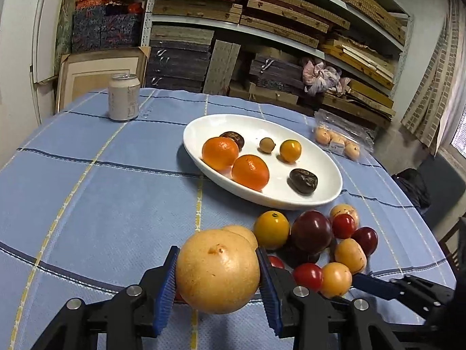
Could a parallel gripper set to 0.06 m close around the pale yellow fruit located at (216, 265)? Write 1 for yes and 0 for no.
1

depth check: the red tomato located at (308, 276) vs the pale yellow fruit located at (216, 265), which is farther
The red tomato.

